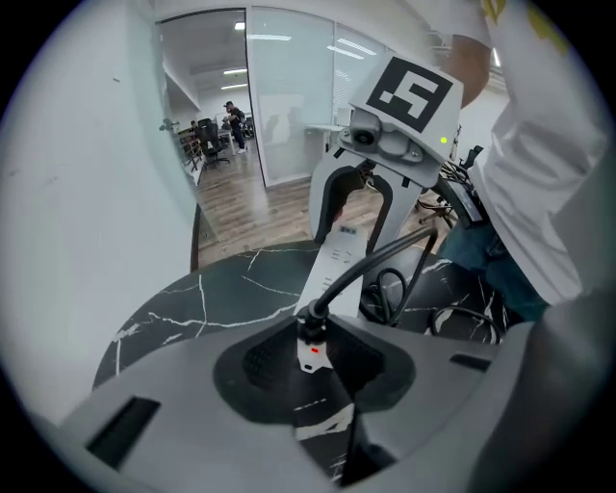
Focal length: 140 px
Where along the depth axis is the spot at pixel x=187, y=146, counting from the camera?
a) 52 cm b) 248 cm c) 114 cm d) 542 cm
Answer: b
What's the distance from my viewpoint to the spot at pixel x=292, y=154?
a) 187 cm b) 340 cm
Answer: a
Work out how far the spot at pixel x=382, y=120 is from the camera's viewpoint.
a) 9 cm b) 4 cm c) 6 cm d) 13 cm
Answer: a
does the camera sit more than 300 cm from the spot at pixel x=293, y=168
a) No b) Yes
Answer: a
